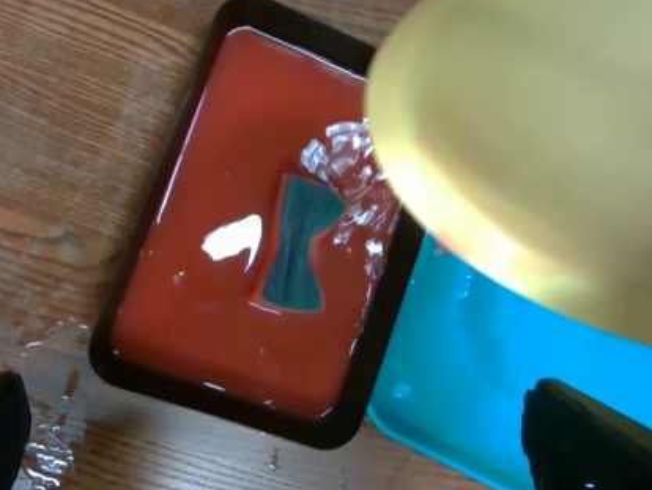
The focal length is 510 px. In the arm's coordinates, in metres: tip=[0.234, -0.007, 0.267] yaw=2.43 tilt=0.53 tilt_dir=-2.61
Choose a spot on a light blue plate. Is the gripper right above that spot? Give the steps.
Light blue plate: at (481, 342)
Where the gripper would land: (205, 283)
Gap right in the image: about 0.214 m
Gap up in the image: about -0.048 m
Image right, in the arm's axes = (cos(yaw), sin(yaw)) = (cos(2.43), sin(2.43)) = (-0.757, 0.653)
Image up, in the arm's axes = (-sin(yaw), cos(yaw)) = (-0.653, -0.757)
Move = gap right * image right + gap up * image up = 0.214 * (-0.757, 0.653) + (-0.048) * (-0.653, -0.757) = (-0.131, 0.176) m
Target = tip + move = (0.234, -0.007) + (-0.131, 0.176) = (0.103, 0.169) m
Distance to move = sqrt((-0.131)^2 + 0.176^2) = 0.219 m
Lined up (within 0.02 m)? 0.219 >= 0.02, so no
